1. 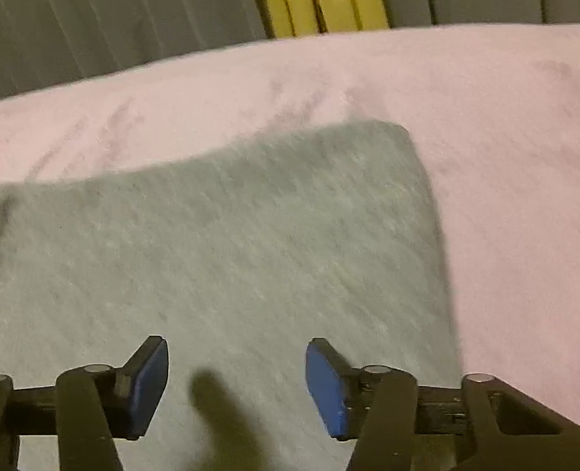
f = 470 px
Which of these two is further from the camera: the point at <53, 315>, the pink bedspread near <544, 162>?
the pink bedspread near <544, 162>
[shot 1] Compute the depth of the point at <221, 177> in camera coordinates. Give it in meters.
0.261 meters
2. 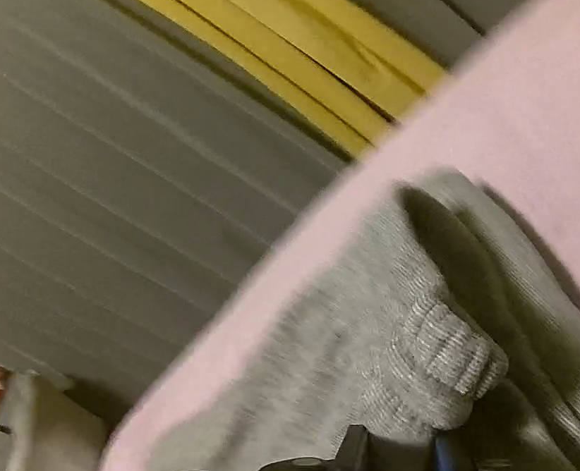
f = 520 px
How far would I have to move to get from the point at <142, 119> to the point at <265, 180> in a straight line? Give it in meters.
0.335 meters
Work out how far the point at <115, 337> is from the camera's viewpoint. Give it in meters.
1.596 meters
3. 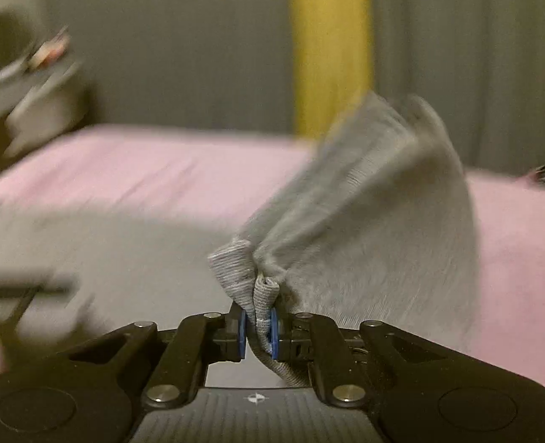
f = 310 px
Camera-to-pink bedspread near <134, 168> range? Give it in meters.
0.563 meters
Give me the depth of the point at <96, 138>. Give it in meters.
0.733 meters
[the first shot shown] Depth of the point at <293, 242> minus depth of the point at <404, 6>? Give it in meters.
-0.800 meters
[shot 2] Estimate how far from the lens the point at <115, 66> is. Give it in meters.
1.121 meters
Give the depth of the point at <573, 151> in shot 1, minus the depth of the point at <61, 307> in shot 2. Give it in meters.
-1.259 meters
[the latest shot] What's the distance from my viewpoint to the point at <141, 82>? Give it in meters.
1.359 meters
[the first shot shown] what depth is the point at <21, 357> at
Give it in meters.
0.214 meters
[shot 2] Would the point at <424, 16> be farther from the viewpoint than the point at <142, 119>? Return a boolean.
false
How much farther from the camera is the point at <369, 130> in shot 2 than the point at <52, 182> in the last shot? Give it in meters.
0.608 meters
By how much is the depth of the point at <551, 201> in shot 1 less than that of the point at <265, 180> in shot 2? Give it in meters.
1.009 meters
